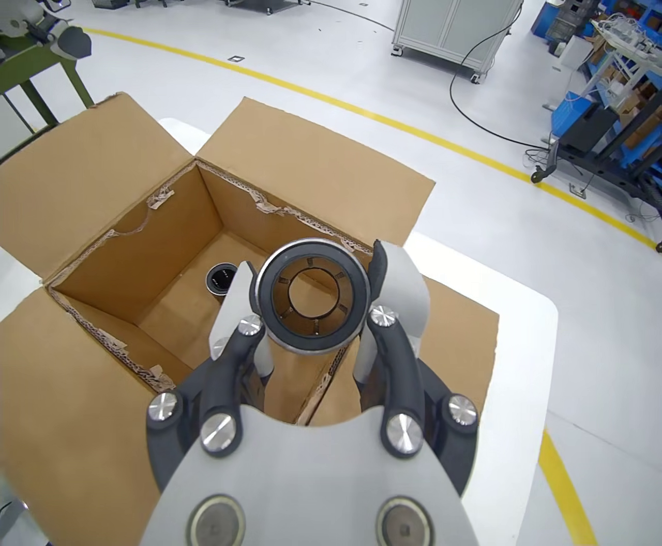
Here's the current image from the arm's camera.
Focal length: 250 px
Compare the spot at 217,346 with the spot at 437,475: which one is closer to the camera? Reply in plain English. The spot at 437,475, by the look of it.
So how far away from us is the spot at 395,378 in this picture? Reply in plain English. Close to 70 mm.
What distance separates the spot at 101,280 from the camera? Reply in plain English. 290 mm from the camera.
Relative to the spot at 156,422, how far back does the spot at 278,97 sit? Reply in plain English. Depth difference is 1799 mm.
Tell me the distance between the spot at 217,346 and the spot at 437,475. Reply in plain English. About 71 mm.
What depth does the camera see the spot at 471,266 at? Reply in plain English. It's about 468 mm away.
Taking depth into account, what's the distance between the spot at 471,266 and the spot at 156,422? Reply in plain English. Approximately 527 mm.
